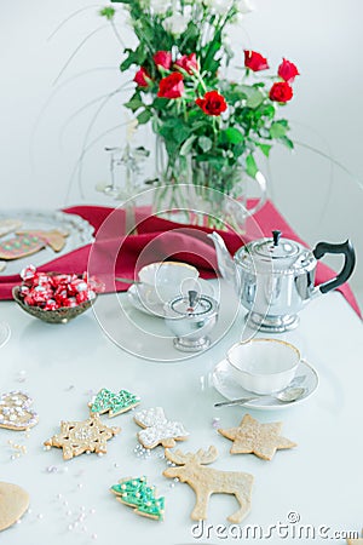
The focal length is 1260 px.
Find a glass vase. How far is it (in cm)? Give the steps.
Position in the image: (203, 191)
Endpoints: (157, 179), (260, 207)
Span in pixels = sqrt((260 - 157)^2 + (207 - 179)^2) = 107 px
Real span ≈ 20.0 cm
Depth = focal length * real span / span in pixels = 1260 * 20.0 / 107 = 235.5 cm
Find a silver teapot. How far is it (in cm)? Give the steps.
Position in the image: (278, 277)
Endpoints: (226, 280), (352, 271)
Span in pixels = sqrt((352 - 226)^2 + (280 - 271)^2) = 126 px
Real span ≈ 20.9 cm
Depth = focal length * real span / span in pixels = 1260 * 20.9 / 126 = 209.0 cm
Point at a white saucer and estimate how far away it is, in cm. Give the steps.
Position in the image: (265, 401)
Endpoints: (213, 385), (316, 388)
Span in pixels = sqrt((316 - 213)^2 + (388 - 385)^2) = 103 px
Real span ≈ 15.9 cm
Depth = focal length * real span / span in pixels = 1260 * 15.9 / 103 = 194.5 cm
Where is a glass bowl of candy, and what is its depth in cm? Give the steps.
Position in the image: (56, 294)
Endpoints: (12, 293), (97, 294)
Span in pixels = sqrt((97 - 12)^2 + (294 - 293)^2) = 85 px
Real span ≈ 14.5 cm
Depth = focal length * real span / span in pixels = 1260 * 14.5 / 85 = 214.9 cm
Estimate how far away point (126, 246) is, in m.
2.183
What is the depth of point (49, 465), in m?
1.797
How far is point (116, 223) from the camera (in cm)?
223.5
